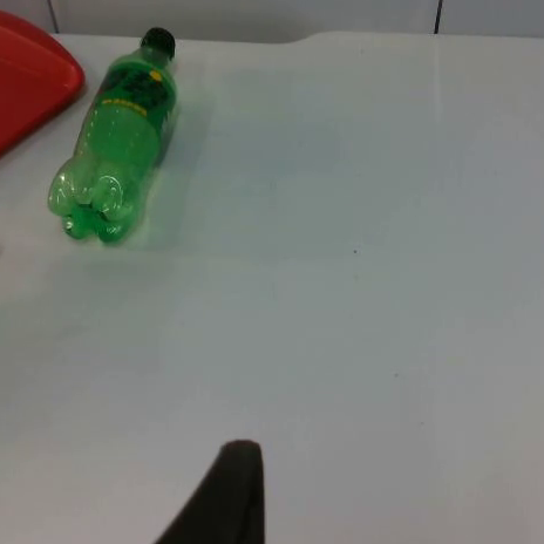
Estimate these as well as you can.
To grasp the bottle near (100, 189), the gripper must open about 0.061 m.
